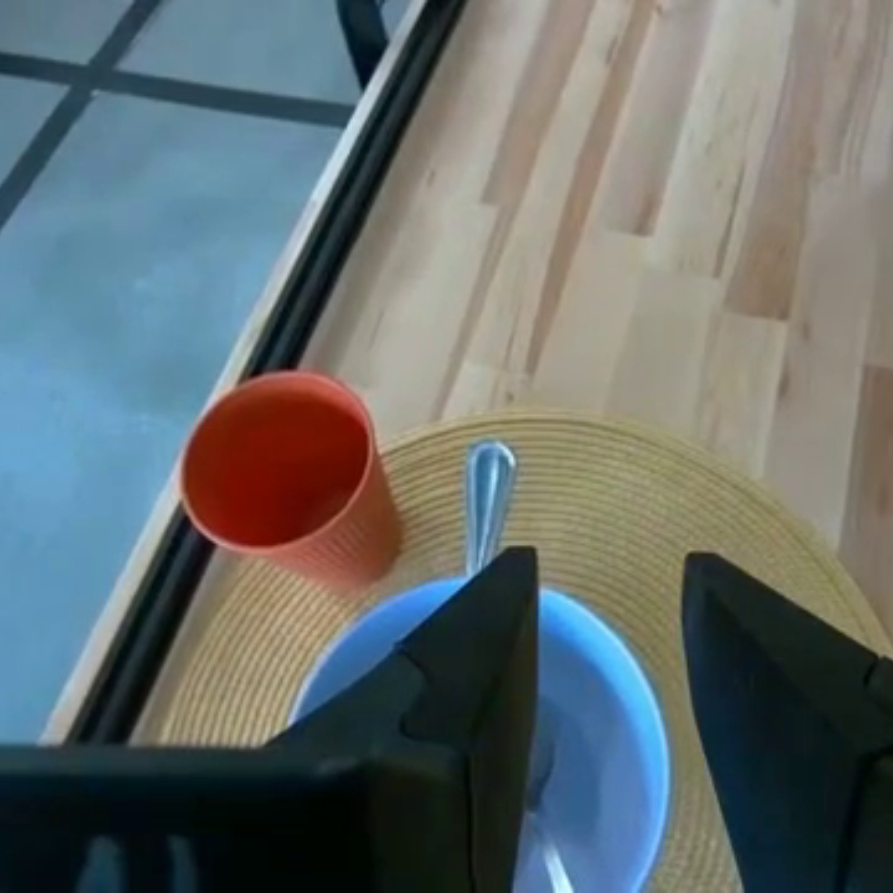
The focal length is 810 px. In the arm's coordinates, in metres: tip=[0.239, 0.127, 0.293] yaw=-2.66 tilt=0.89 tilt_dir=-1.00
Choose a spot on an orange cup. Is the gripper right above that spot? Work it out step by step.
Orange cup: pixel (288, 504)
Where the gripper would land: (649, 808)
Gap right in the image ≈ -0.170 m
Gap up in the image ≈ 0.145 m
Image right, in the arm's axes = (cos(yaw), sin(yaw)) = (cos(-2.66), sin(-2.66)) = (-0.886, -0.463)
Image up, in the arm's axes = (-sin(yaw), cos(yaw)) = (0.463, -0.886)
Move = gap right × image right + gap up × image up = -0.170 × (-0.886, -0.463) + 0.145 × (0.463, -0.886) = (0.218, -0.050) m
Target = tip + move = (0.239, 0.127) + (0.218, -0.050) = (0.457, 0.077) m
Length of the move = √(0.218² + (-0.050)²) = 0.224 m
Lined up (within 0.02 m)? 0.224 ≥ 0.02, so no
